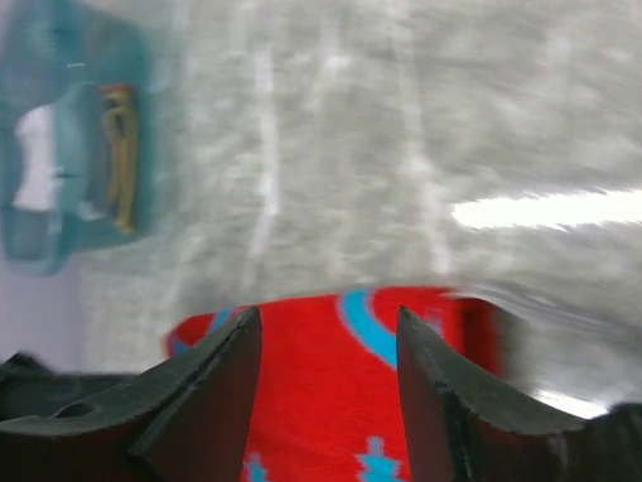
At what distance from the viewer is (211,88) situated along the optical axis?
1.153ft

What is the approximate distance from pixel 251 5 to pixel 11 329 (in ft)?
1.843

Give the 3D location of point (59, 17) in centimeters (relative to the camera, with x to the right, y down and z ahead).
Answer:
(-18.5, -15.9, 36.4)

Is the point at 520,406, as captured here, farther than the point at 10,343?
No

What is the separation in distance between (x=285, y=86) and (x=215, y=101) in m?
0.086

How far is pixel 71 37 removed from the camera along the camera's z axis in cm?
36.7

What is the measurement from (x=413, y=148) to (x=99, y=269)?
49.8cm

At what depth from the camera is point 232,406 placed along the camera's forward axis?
113 millimetres

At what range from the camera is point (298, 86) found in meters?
0.270

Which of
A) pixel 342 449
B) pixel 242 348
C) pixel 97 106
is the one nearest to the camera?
pixel 242 348

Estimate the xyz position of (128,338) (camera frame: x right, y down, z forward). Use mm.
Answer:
(-200, 102, 520)

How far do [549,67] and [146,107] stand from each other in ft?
1.224

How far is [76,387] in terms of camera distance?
10.69 inches

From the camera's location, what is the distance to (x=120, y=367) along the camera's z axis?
1.790ft

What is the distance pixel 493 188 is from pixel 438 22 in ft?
0.235

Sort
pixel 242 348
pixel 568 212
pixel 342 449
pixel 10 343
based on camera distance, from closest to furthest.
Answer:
pixel 242 348 < pixel 568 212 < pixel 342 449 < pixel 10 343

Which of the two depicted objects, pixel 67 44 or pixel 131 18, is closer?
pixel 67 44

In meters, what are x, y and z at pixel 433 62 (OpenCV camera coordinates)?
(0.045, -0.071, 0.198)

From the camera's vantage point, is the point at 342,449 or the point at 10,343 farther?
the point at 10,343

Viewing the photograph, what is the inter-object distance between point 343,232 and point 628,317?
13.3 cm

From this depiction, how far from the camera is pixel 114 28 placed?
0.455 meters

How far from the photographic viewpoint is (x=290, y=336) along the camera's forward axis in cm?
26.7

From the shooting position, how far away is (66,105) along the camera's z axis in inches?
14.37
